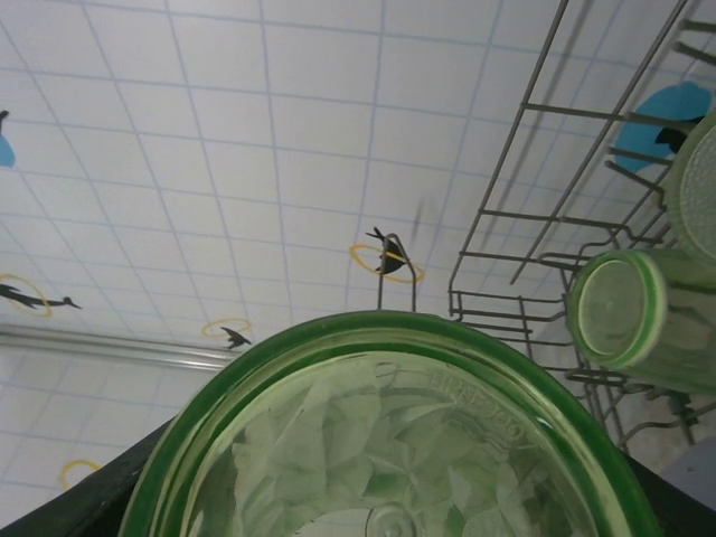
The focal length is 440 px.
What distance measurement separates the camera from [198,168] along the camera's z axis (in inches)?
18.25

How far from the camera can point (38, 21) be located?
35.2 centimetres

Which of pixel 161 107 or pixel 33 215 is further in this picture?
pixel 33 215

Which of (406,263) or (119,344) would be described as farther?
(119,344)

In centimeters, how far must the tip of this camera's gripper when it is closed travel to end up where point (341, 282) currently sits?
51.7

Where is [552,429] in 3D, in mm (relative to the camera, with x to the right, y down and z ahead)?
(30, 25, 69)

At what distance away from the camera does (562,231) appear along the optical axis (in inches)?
18.78

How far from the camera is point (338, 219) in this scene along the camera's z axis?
0.51 m

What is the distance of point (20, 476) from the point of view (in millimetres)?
693

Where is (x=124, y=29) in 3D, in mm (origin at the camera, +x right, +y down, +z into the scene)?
(-193, -194, 351)

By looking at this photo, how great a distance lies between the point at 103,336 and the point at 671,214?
0.90 meters

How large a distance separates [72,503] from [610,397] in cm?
44.9

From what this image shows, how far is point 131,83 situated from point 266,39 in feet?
0.46

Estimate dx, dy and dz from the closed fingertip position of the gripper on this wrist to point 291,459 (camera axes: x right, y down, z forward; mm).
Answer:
(-15, 0, -16)

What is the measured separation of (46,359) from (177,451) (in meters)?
0.93

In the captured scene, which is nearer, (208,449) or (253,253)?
(208,449)

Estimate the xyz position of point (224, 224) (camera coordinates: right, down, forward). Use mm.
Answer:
(-168, -55, 532)

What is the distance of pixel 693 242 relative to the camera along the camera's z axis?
0.15m

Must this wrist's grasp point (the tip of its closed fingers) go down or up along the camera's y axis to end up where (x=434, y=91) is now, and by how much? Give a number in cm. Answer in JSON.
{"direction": "up", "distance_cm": 18.5}

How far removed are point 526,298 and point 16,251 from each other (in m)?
0.71

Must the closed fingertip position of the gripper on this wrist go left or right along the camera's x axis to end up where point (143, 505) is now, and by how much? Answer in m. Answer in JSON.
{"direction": "left", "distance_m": 0.031}

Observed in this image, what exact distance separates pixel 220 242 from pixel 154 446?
0.52 m

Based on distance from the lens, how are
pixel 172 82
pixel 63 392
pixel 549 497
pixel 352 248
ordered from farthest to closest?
pixel 63 392 → pixel 352 248 → pixel 172 82 → pixel 549 497

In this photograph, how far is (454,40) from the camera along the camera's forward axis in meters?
0.33

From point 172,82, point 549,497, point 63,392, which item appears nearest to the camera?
point 549,497

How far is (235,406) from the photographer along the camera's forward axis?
0.239 ft

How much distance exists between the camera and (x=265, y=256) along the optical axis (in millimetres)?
578
